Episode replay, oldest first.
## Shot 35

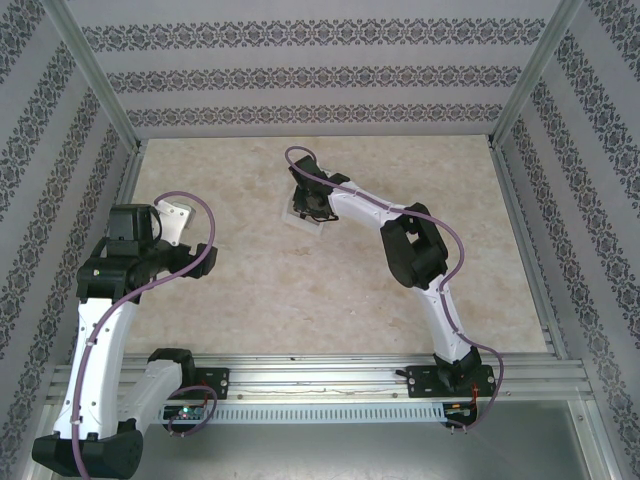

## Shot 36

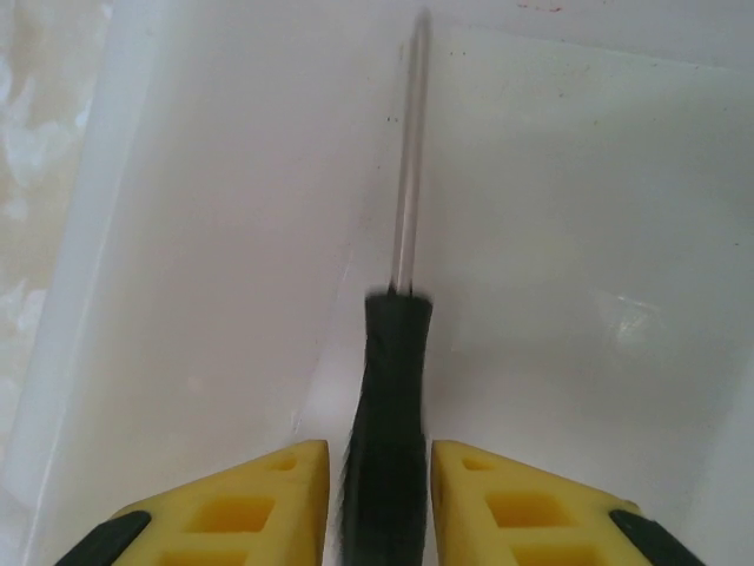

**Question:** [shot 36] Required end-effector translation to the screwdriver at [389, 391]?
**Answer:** 0.2 centimeters right, 1.0 centimeters up and 1.1 centimeters forward to reach the screwdriver at [389, 391].

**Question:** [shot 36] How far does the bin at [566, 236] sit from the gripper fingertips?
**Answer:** It measures 7.0 centimeters.

